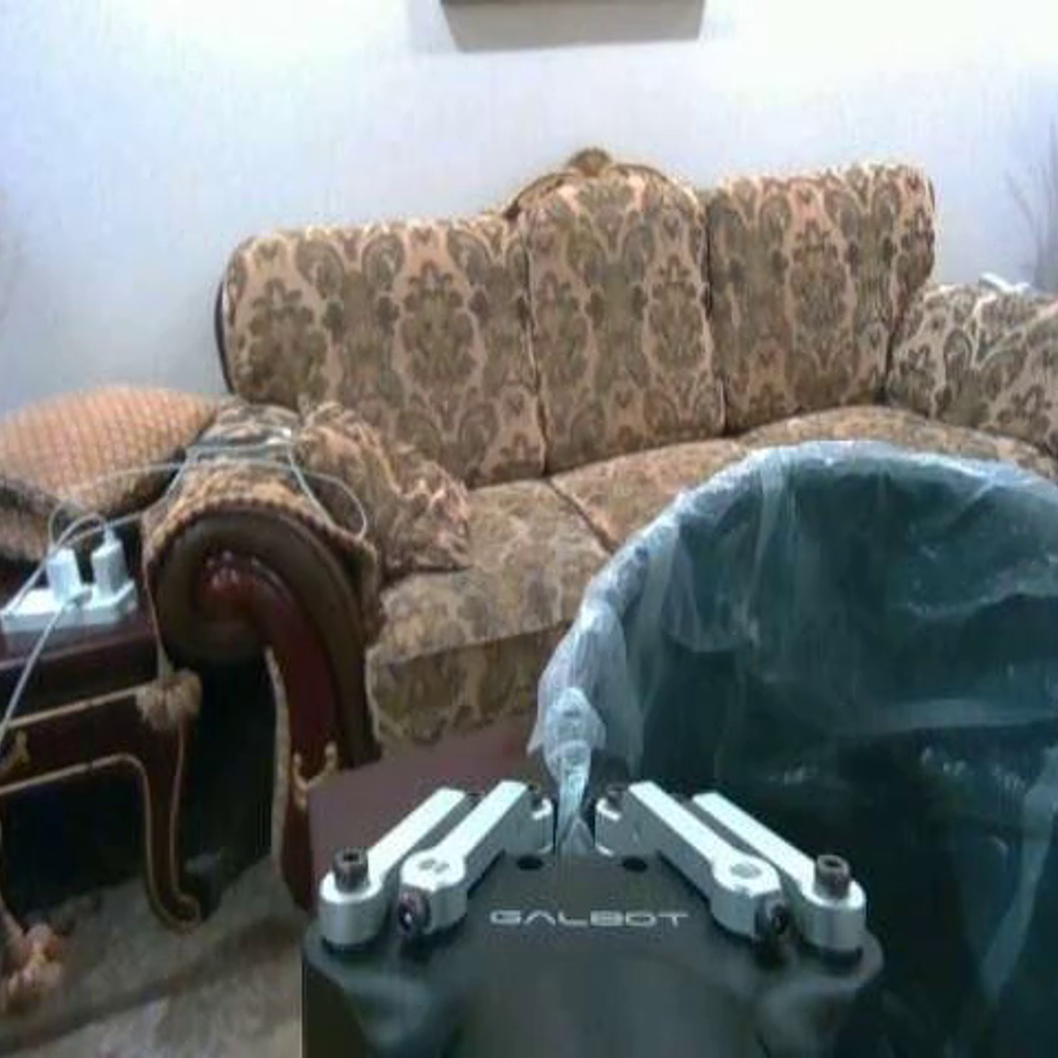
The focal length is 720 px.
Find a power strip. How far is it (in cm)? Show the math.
Pixel: (111, 600)
Edges: (1, 612), (125, 574)
Apparent size = sqrt((125 - 1)**2 + (612 - 574)**2) = 130 px
True size ~ 22.2 cm
Depth = focal length * true size / apparent size = 720 * 22.2 / 130 = 123.0 cm
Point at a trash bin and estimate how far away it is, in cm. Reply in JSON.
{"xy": [929, 662], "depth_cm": 23.8}
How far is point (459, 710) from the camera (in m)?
1.300
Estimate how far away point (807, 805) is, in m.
0.260
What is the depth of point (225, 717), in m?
1.330
